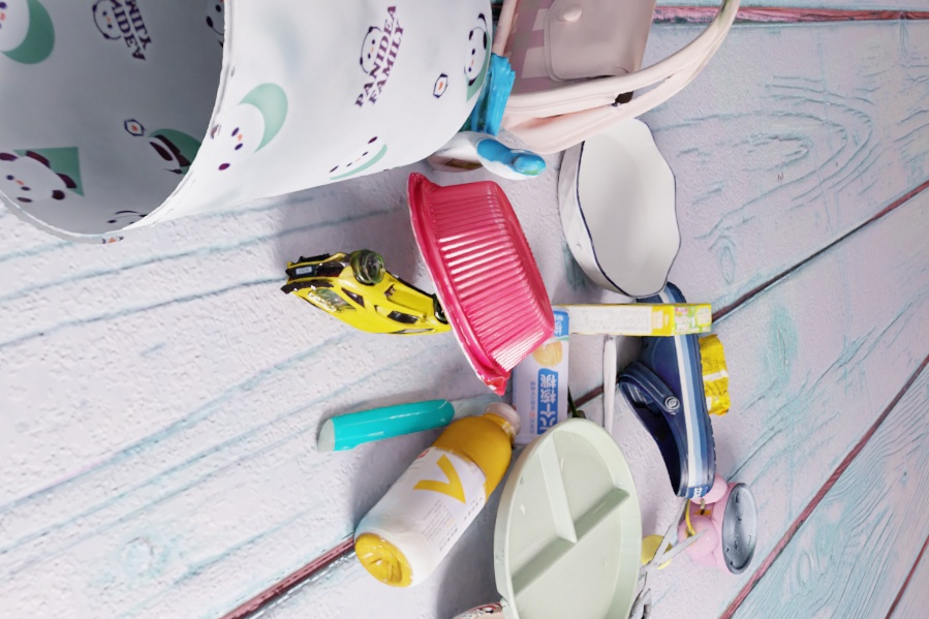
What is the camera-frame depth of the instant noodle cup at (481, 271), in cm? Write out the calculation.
Opposite edges: (410, 174), (503, 394)
Real size across the view: about 19.3 cm
Size in the image = sqrt((503 - 410)^2 + (394 - 174)^2) = 239 px
Focal length: about 950 px
Distance from the camera = focal length * real size / size in the image = 950 * 19.3 / 239 = 76.7 cm
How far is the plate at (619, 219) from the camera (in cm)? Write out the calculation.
Opposite edges: (620, 122), (636, 298)
Real size across the view: about 19.3 cm
Size in the image = sqrt((636 - 620)^2 + (298 - 122)^2) = 177 px
Distance from the camera = focal length * real size / size in the image = 950 * 19.3 / 177 = 103.6 cm
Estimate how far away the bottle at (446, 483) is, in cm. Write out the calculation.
Opposite edges: (516, 413), (372, 576)
Real size across the view: about 17.9 cm
Size in the image = sqrt((516 - 372)^2 + (576 - 413)^2) = 217 px
Distance from the camera = focal length * real size / size in the image = 950 * 17.9 / 217 = 78.4 cm
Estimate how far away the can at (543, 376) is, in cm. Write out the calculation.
Opposite edges: (553, 308), (552, 426)
Real size across the view: about 11.3 cm
Size in the image = sqrt((553 - 552)^2 + (426 - 308)^2) = 118 px
Distance from the camera = focal length * real size / size in the image = 950 * 11.3 / 118 = 91.0 cm
